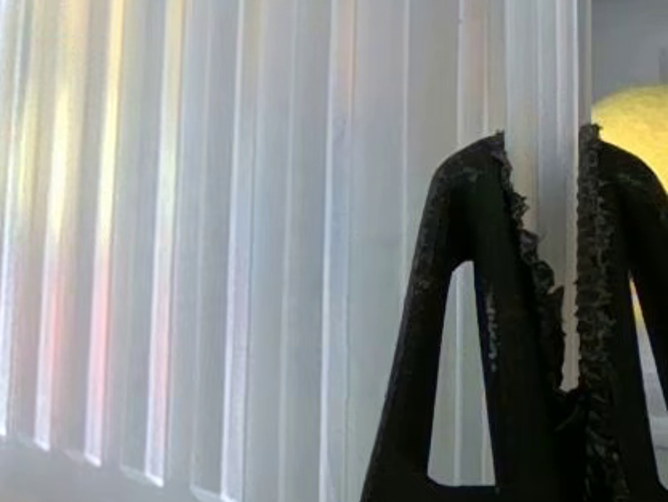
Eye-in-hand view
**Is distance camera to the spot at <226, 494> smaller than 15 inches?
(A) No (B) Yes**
(B)

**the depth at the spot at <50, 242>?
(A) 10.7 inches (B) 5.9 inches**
(A)

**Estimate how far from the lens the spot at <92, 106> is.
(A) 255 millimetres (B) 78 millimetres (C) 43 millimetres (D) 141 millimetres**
(A)

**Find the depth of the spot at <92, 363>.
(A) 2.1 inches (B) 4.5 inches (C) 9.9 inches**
(C)

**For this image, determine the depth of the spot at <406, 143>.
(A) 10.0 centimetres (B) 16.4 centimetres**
(B)

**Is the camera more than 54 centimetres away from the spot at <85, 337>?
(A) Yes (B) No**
(B)

